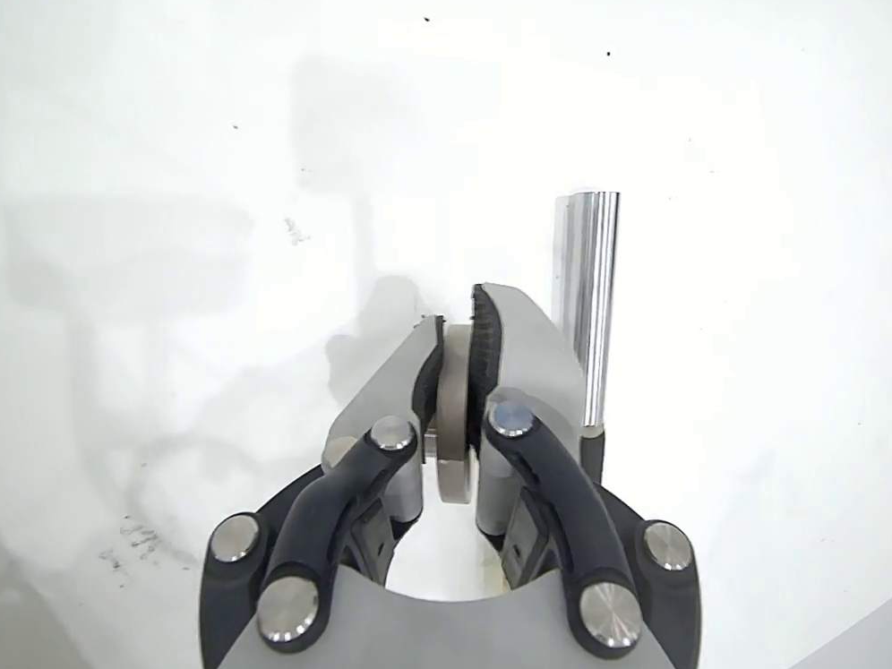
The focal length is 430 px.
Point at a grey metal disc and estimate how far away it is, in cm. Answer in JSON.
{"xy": [457, 416], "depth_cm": 10.0}
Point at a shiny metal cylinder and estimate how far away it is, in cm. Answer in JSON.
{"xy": [585, 298], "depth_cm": 15.9}
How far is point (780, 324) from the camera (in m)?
0.188
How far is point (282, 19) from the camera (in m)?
0.127
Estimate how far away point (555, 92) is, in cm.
14.7
